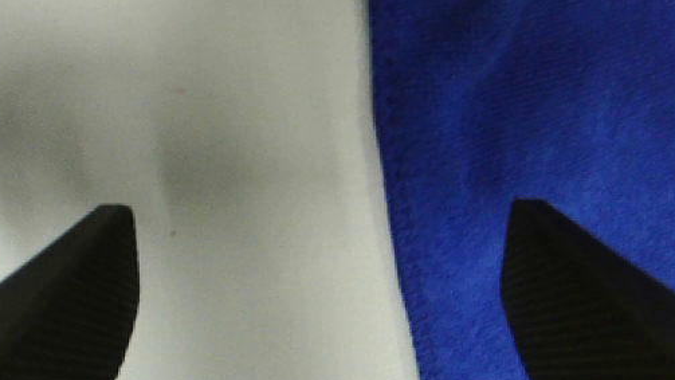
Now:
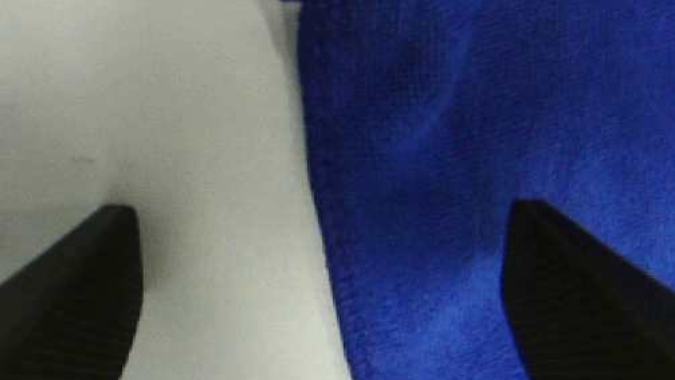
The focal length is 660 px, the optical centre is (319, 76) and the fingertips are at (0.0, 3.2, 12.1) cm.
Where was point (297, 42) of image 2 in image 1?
out of view
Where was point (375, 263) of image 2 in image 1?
[431, 196]
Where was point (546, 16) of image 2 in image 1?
out of view
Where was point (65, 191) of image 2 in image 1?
[144, 124]
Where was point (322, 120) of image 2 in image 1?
[388, 60]
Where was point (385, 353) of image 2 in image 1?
[437, 285]
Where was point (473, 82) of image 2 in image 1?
[531, 28]
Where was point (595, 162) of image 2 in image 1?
[643, 109]
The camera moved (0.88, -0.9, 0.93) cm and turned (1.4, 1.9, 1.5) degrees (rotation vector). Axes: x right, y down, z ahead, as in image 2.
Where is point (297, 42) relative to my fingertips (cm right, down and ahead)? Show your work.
In image 1: out of view, so can't triangulate
Depth ≈ 12.1 cm
Right of the camera = (x - centre x) * depth / focal length = (297 - 319) * 12.1 / 660 = -0.4 cm
Down from the camera = (y - centre y) * depth / focal length = (42 - 76) * 12.1 / 660 = -0.6 cm
Offset = (right, down, depth) - fingertips = (-0.4, -0.6, 12.1) - (0.0, 3.2, 12.1) = (-0.4, -3.8, 0.0) cm
Between the fingers? no
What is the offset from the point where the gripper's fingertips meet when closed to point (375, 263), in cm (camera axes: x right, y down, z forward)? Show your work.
In image 1: (431, 196)
Lens distortion: small
Without the rotation = (431, 196) rotated by (-1.4, -1.9, -1.5) degrees = (412, 209)
Shift in y = 209 - 263 = -54 px
Pixels from centre = 209 - 76 = 133 px
Depth = (focal length * move down - pixels from centre * move ahead) / shift = (660 * (-0.9) - 133 * 0.93) / (-54) = (-594 - 123.69) / (-54) = -717.69 / (-54) = 13.3 cm
Right of the camera = (x - centre x) * depth / focal length = (375 - 319) * 13.3 / 660 = 1.1 cm
Down from the camera = (y - centre y) * depth / focal length = (263 - 76) * 13.3 / 660 = 3.8 cm
Offset = (right, down, depth) - fingertips = (1.1, 3.8, 13.3) - (0.0, 3.2, 12.1) = (1.1, 0.6, 1.2) cm
Between the fingers? maybe
